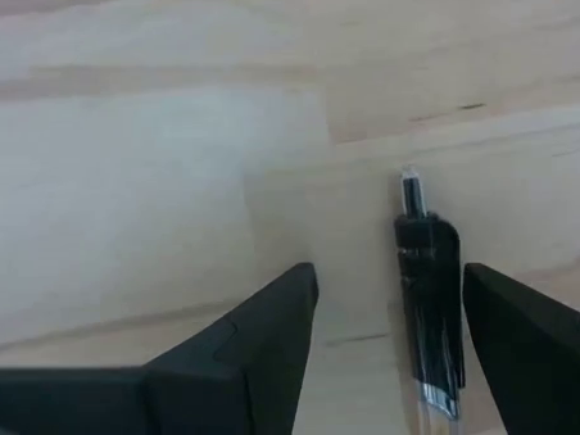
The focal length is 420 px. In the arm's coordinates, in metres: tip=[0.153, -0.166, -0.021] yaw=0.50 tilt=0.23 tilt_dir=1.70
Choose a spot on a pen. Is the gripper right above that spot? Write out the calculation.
Pen: at (430, 295)
Going straight down, the gripper lands at: (387, 277)
Offset right in the image ≈ 0.008 m
Offset up in the image ≈ -0.001 m
Image right, in the arm's axes = (cos(yaw), sin(yaw)) = (cos(0.50), sin(0.50)) = (0.878, 0.479)
Image up, in the arm's axes = (-sin(yaw), cos(yaw)) = (-0.479, 0.878)
Move = offset right · image right + offset up · image up = 0.008 · (0.878, 0.479) + (-0.001) · (-0.479, 0.878) = (0.008, 0.003) m
Goal = tip + move = (0.153, -0.166) + (0.008, 0.003) = (0.161, -0.163) m
Length of the move = √(0.008² + 0.003²) = 0.009 m
Lined up (within 0.02 m)? 0.009 < 0.02, so yes
